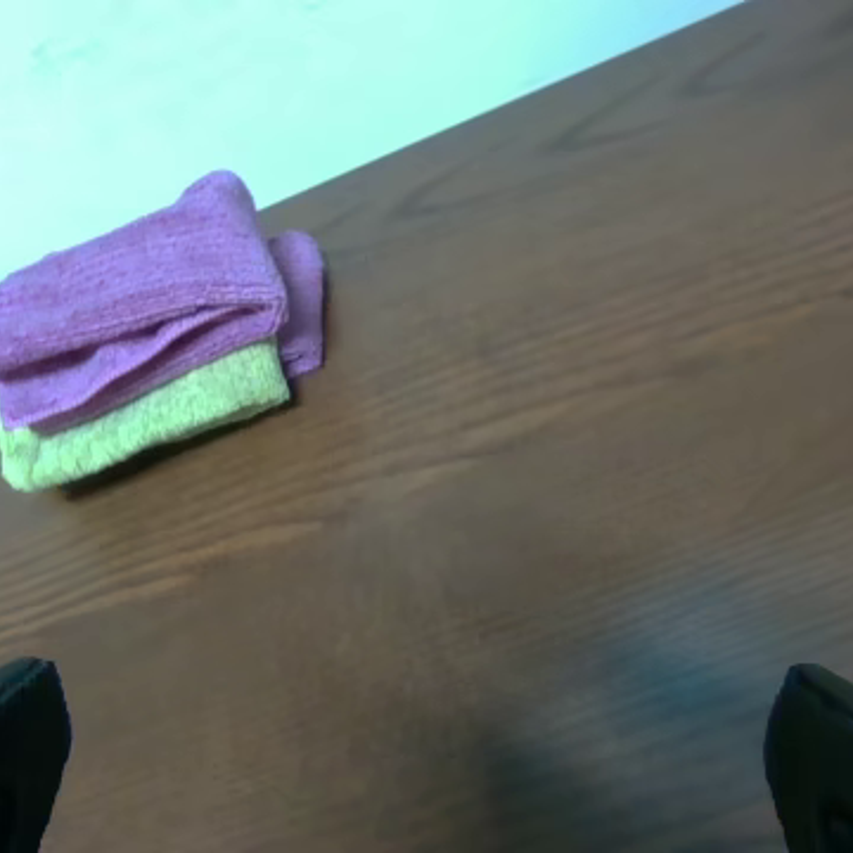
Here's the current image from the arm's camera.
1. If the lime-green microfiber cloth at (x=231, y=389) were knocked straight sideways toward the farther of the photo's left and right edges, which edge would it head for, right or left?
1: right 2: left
1
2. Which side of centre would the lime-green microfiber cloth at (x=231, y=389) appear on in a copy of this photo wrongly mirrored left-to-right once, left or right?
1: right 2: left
1
